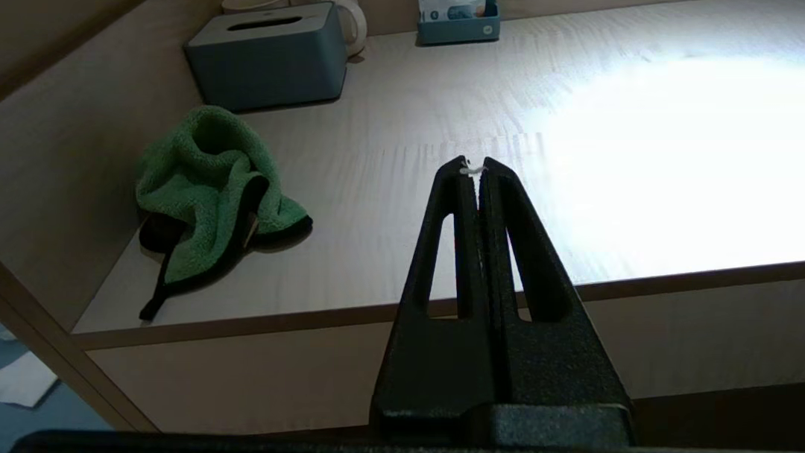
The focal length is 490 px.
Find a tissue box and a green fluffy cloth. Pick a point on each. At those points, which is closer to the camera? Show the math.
Tissue box: at (265, 54), depth ≈ 54.0 cm
Green fluffy cloth: at (209, 183), depth ≈ 39.8 cm
Compare the depths: 39.8 < 54.0
Answer: green fluffy cloth
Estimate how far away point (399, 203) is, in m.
0.42
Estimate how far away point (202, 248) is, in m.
0.36
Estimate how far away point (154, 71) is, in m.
0.48
